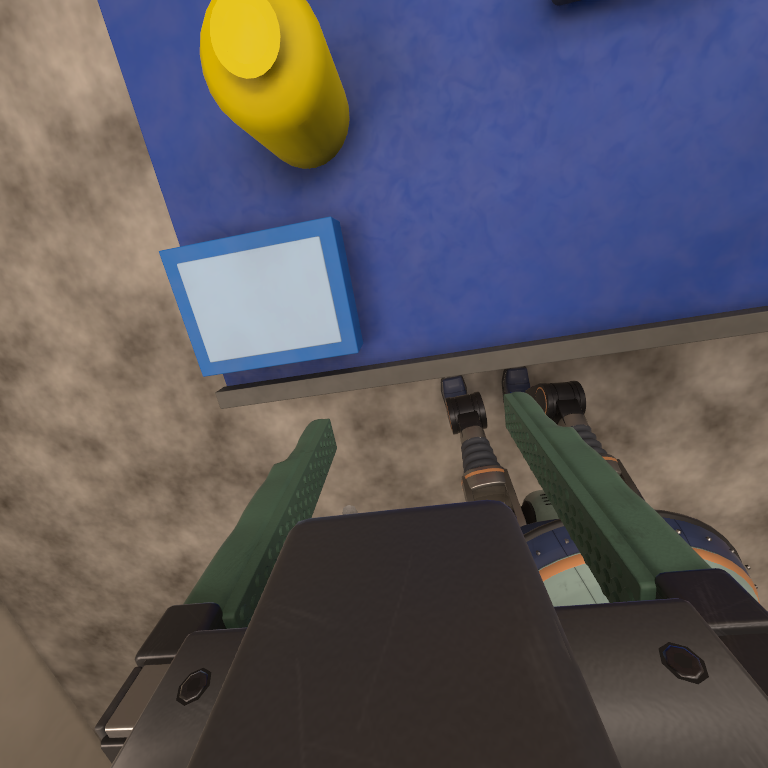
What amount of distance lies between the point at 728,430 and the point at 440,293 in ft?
5.600

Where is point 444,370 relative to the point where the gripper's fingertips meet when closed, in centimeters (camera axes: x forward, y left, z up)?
(36.4, -7.6, 3.9)

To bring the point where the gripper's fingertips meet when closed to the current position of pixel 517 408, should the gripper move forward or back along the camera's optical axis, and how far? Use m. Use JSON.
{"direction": "back", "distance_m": 0.024}

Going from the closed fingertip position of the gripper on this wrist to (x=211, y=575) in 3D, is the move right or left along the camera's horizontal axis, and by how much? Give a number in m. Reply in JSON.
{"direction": "left", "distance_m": 0.058}

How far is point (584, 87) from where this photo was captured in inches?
16.98

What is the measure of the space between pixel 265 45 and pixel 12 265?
6.036 ft

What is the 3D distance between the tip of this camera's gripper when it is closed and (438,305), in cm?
39.3

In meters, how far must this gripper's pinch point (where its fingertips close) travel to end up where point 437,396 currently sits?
1.366

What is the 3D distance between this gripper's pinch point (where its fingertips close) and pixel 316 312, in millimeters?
353

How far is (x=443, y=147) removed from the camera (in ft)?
1.513

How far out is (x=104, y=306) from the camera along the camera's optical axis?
1.474 meters

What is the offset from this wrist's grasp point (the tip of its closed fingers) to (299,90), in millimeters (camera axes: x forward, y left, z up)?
(154, 93, 286)

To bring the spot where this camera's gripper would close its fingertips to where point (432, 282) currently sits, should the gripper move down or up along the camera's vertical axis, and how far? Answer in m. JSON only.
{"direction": "up", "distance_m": 0.168}

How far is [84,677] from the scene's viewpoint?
2.333 metres

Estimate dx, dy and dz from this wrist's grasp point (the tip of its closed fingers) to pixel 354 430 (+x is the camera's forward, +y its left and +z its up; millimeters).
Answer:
(1428, 149, -193)

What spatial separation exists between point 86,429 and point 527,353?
79.80 inches

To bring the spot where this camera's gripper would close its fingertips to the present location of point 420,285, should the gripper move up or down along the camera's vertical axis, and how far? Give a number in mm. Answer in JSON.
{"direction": "up", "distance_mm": 164}

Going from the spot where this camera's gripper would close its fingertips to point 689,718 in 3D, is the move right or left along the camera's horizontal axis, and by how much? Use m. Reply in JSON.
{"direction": "right", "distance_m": 0.019}

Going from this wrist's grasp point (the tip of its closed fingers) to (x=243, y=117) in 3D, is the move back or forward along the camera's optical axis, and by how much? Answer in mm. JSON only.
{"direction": "forward", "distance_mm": 168}

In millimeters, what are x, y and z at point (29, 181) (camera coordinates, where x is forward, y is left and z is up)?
(1330, 1341, 766)
